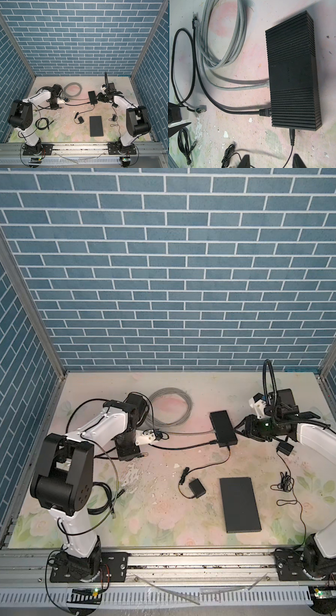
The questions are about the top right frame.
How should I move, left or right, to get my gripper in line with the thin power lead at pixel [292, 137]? Right.
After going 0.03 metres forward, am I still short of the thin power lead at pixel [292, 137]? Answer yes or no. Yes.
